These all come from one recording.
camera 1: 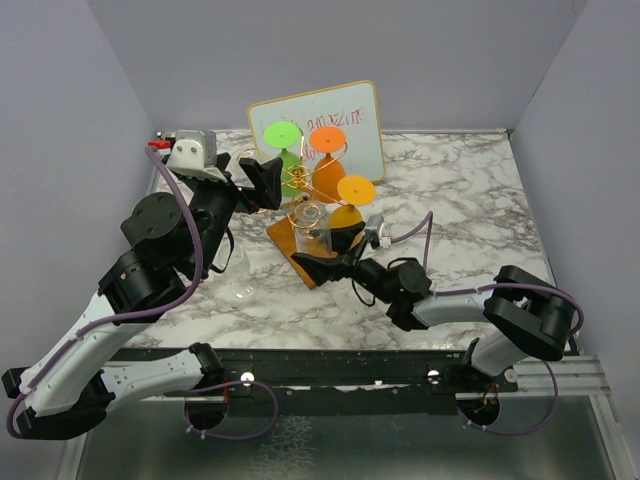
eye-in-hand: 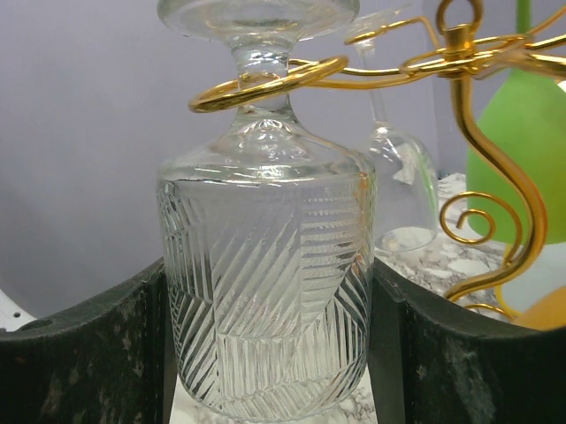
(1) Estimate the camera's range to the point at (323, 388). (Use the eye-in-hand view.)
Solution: 9.9 cm from the camera.
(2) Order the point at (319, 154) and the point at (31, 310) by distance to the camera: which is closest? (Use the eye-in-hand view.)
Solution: The closer one is the point at (319, 154).
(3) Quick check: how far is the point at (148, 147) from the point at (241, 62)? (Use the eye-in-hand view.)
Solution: Around 53.5 cm.
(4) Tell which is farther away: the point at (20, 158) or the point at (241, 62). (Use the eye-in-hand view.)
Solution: The point at (20, 158) is further away.
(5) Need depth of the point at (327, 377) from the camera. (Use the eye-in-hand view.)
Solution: It's 9.9 cm away.
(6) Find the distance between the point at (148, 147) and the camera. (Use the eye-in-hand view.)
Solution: Maybe 58.1 cm.
